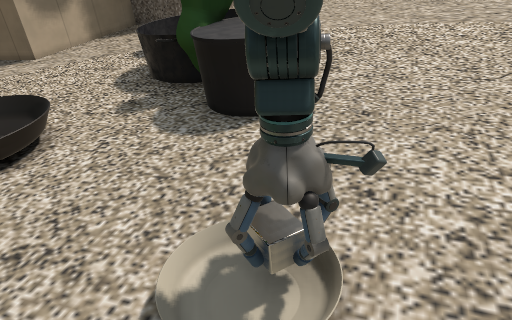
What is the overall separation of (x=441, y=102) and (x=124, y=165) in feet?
2.76

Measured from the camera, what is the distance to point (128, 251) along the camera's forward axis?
0.64m

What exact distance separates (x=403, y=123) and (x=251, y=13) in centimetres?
74.2

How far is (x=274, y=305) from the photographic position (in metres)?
0.50

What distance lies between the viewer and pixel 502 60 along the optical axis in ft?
4.26

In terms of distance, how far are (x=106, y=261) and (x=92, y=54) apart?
174.0 cm

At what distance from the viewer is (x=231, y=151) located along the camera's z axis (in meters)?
0.92

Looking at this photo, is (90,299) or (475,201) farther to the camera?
(475,201)

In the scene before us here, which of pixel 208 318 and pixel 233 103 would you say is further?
pixel 233 103

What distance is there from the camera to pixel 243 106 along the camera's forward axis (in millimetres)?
1076

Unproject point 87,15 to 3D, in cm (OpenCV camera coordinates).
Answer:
(-105.0, -90.1, 240.2)

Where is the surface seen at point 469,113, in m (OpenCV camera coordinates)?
(0.536, -0.117, 0.966)

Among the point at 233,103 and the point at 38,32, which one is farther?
the point at 38,32

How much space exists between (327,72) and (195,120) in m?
0.75

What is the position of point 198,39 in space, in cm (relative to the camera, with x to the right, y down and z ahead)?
(-15.5, -32.5, 104.1)

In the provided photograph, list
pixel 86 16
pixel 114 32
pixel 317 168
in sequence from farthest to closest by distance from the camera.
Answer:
pixel 114 32, pixel 86 16, pixel 317 168

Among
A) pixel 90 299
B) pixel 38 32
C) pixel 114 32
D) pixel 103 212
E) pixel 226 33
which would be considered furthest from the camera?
pixel 114 32

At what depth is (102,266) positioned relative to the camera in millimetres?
613

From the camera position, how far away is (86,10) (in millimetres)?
2391

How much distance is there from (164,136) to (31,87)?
3.045 feet

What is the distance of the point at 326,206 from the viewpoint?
502 mm

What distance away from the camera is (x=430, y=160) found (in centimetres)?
79.1

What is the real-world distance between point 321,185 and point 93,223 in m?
0.48
